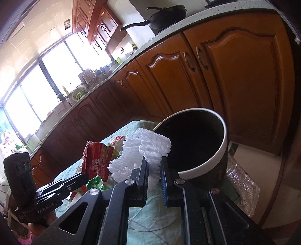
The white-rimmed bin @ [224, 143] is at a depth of 0.18 meters.
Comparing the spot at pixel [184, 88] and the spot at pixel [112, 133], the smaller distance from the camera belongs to the spot at pixel [184, 88].
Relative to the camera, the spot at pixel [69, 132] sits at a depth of 1.32 meters.
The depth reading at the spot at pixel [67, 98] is 1.51 meters.
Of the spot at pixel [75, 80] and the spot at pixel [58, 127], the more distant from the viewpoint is the spot at pixel [75, 80].
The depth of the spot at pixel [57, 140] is 1.22 meters.
